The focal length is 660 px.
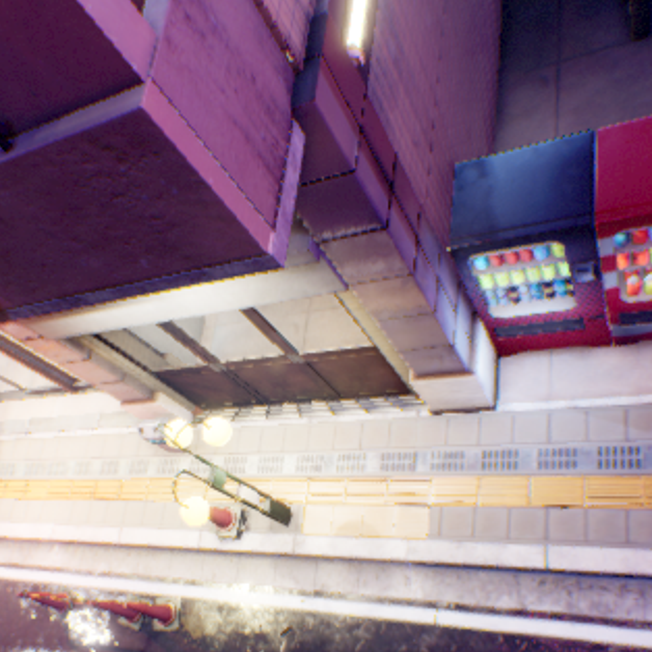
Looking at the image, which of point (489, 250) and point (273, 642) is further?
point (273, 642)

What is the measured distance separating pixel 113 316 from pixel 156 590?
4.01m

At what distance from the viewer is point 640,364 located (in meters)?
6.98

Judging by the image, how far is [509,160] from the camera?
20.4 feet

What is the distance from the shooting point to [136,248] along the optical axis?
12.2ft

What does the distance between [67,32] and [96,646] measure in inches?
313

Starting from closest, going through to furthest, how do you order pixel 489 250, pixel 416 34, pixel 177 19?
pixel 177 19, pixel 489 250, pixel 416 34

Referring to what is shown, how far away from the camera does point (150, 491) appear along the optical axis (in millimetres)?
8774

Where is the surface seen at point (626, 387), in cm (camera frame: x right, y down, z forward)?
(293, 68, 692)

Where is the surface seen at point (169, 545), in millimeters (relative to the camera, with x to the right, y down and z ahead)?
(-2069, 2891, 8206)

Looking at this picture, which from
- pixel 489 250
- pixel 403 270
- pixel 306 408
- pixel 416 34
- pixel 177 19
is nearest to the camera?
pixel 177 19

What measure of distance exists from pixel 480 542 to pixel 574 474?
44.2 inches

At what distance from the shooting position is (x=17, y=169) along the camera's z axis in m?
3.24

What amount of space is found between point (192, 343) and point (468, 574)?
383 centimetres

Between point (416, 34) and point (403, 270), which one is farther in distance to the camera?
point (416, 34)

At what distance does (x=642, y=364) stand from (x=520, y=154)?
247cm

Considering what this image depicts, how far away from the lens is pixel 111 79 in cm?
291

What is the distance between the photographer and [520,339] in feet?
23.7

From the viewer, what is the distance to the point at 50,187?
3.34 meters

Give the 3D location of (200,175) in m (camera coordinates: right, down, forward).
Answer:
(-0.59, -0.65, 3.17)

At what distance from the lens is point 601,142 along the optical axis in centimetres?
593

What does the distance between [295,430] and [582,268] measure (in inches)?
150
